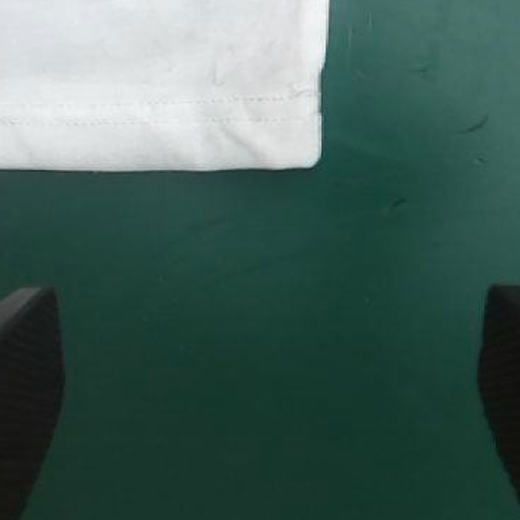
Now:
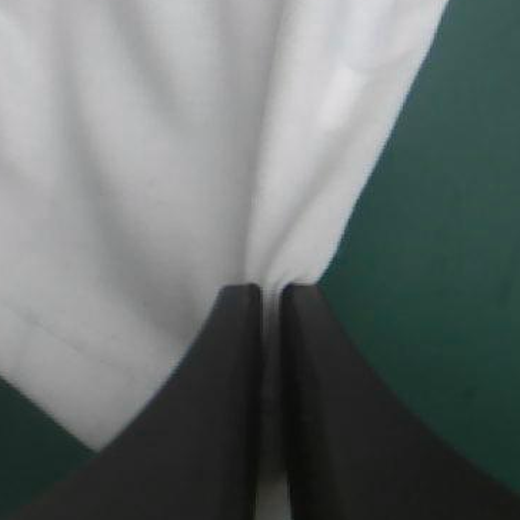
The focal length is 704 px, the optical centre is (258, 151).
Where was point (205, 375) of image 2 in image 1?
on the gripper
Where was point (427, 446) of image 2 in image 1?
on the gripper
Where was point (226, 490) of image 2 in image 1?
on the gripper
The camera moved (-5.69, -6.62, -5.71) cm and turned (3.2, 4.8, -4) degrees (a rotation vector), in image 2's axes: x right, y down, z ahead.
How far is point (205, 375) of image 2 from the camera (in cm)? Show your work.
Match in image 1: it moves with the camera, so can't triangulate
Estimated depth ≈ 8.9 cm
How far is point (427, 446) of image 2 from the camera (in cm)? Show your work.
Match in image 1: it moves with the camera, so can't triangulate
Estimated depth ≈ 7.3 cm
